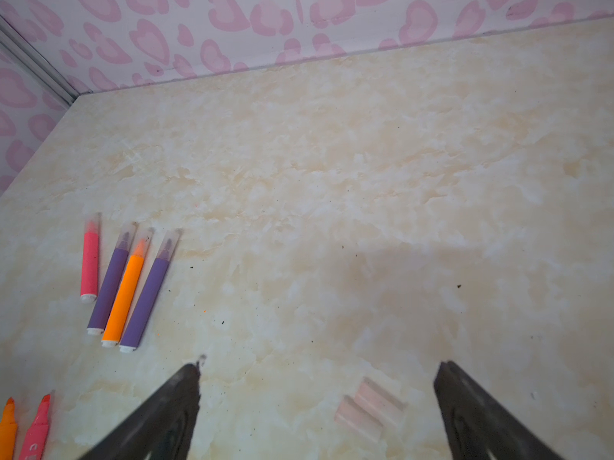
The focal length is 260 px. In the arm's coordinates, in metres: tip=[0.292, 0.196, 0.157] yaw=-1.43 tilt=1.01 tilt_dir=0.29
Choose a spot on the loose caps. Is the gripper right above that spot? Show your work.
Loose caps: at (381, 402)
Going straight down, the gripper lands at: (354, 384)
Error right in the picture ~ 0.022 m
Error up in the picture ~ -0.012 m
Picture right, in the arm's axes = (cos(yaw), sin(yaw)) = (cos(-1.43), sin(-1.43)) = (0.140, -0.990)
Picture up, in the arm's axes = (-sin(yaw), cos(yaw)) = (0.990, 0.140)
Move = error right * picture right + error up * picture up = 0.022 * (0.140, -0.990) + (-0.012) * (0.990, 0.140) = (-0.009, -0.023) m
New position = tip + move = (0.292, 0.196) + (-0.009, -0.023) = (0.283, 0.173) m
Distance to move = sqrt((-0.009)**2 + (-0.023)**2) = 0.025 m
Lined up (within 0.02 m)? 0.025 >= 0.02, so no
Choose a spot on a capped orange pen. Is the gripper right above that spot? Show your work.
Capped orange pen: at (125, 294)
Going straight down, the gripper lands at: (354, 384)
Error right in the picture ~ -0.256 m
Error up in the picture ~ 0.088 m
Picture right, in the arm's axes = (cos(yaw), sin(yaw)) = (cos(-1.43), sin(-1.43)) = (0.140, -0.990)
Picture up, in the arm's axes = (-sin(yaw), cos(yaw)) = (0.990, 0.140)
Move = error right * picture right + error up * picture up = -0.256 * (0.140, -0.990) + 0.088 * (0.990, 0.140) = (0.051, 0.266) m
New position = tip + move = (0.292, 0.196) + (0.051, 0.266) = (0.343, 0.462) m
Distance to move = sqrt(0.051**2 + 0.266**2) = 0.271 m
Lined up (within 0.02 m)? 0.271 >= 0.02, so no
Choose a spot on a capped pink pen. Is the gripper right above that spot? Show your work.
Capped pink pen: at (89, 266)
Going straight down, the gripper lands at: (354, 384)
Error right in the picture ~ -0.325 m
Error up in the picture ~ 0.127 m
Picture right, in the arm's axes = (cos(yaw), sin(yaw)) = (cos(-1.43), sin(-1.43)) = (0.140, -0.990)
Picture up, in the arm's axes = (-sin(yaw), cos(yaw)) = (0.990, 0.140)
Move = error right * picture right + error up * picture up = -0.325 * (0.140, -0.990) + 0.127 * (0.990, 0.140) = (0.080, 0.340) m
New position = tip + move = (0.292, 0.196) + (0.080, 0.340) = (0.372, 0.536) m
Distance to move = sqrt(0.080**2 + 0.340**2) = 0.349 m
Lined up (within 0.02 m)? 0.349 >= 0.02, so no
